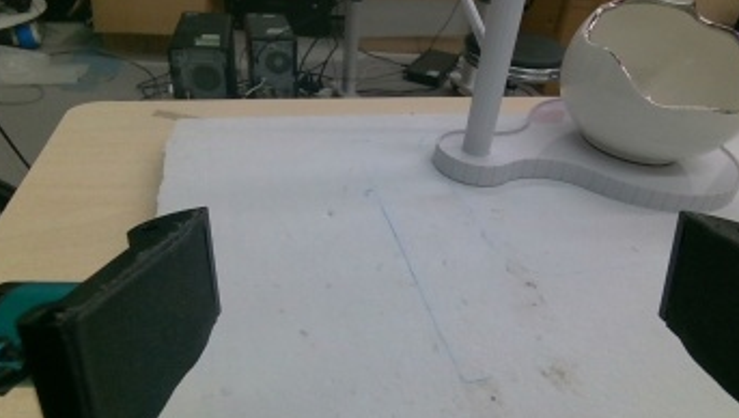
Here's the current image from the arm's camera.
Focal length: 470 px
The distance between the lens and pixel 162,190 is 298 millimeters.
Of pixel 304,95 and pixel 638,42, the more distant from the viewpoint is pixel 304,95.
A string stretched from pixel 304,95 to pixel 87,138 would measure 1657 millimeters.
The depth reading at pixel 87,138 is 380 millimeters.
